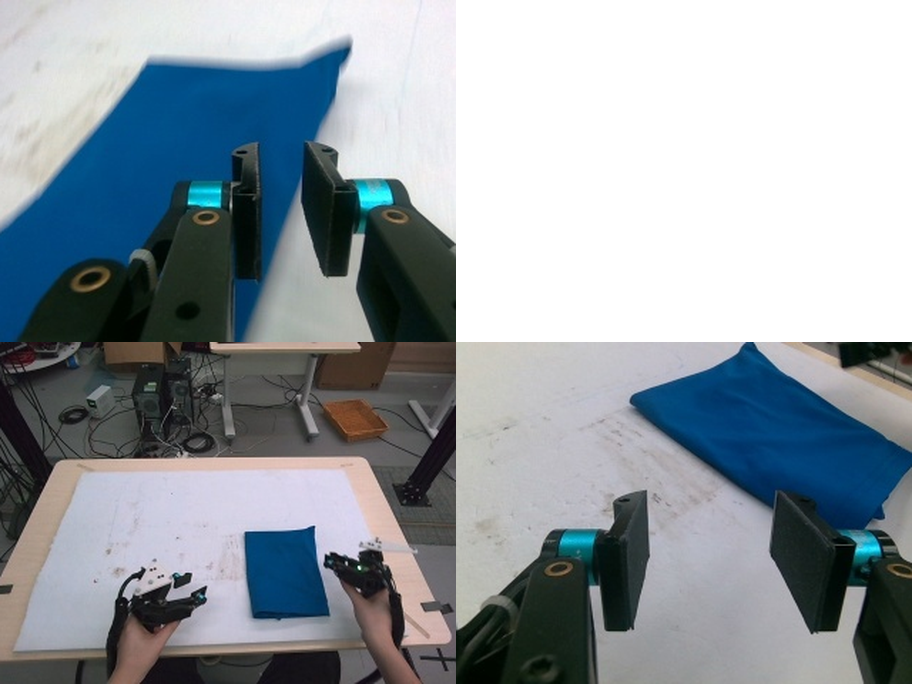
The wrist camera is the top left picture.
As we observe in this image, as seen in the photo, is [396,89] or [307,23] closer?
[396,89]

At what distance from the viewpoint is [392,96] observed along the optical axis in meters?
0.184

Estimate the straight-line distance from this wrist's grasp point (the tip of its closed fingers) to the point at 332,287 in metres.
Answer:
0.058

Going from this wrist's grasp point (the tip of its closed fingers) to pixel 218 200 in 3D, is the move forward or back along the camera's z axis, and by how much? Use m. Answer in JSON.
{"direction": "back", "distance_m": 0.027}

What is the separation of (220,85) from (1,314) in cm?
18.9

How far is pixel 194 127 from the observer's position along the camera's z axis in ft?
0.706

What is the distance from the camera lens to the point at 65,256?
7.32 inches

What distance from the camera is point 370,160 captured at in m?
0.164

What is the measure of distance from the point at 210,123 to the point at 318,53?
10.0 centimetres

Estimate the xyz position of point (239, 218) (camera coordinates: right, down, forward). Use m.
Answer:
(0.003, 0.013, 0.082)

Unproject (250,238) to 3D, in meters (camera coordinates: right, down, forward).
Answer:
(0.006, 0.018, 0.083)

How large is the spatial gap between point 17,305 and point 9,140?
0.546 feet

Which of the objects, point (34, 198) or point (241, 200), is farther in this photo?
point (34, 198)

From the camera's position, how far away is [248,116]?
0.201 metres

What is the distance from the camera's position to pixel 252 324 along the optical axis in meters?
0.135

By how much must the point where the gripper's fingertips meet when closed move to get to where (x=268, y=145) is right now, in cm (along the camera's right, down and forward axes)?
(0.7, -2.1, 7.2)

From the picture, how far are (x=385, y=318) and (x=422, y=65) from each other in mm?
186

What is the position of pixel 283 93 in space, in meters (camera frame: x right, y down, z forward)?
(0.037, -0.051, 0.201)

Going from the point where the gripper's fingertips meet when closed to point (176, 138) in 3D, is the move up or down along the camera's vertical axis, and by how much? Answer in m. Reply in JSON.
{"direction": "up", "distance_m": 0.028}

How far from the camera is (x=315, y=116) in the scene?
0.613ft

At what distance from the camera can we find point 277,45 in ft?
0.822

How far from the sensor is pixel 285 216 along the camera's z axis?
15.8 centimetres

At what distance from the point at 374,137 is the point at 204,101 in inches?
4.61

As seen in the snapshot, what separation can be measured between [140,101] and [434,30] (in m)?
0.224

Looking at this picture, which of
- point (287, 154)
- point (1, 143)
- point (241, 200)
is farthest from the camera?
point (1, 143)

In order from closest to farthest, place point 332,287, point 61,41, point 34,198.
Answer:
1. point 332,287
2. point 34,198
3. point 61,41

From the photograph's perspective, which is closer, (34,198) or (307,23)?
(34,198)
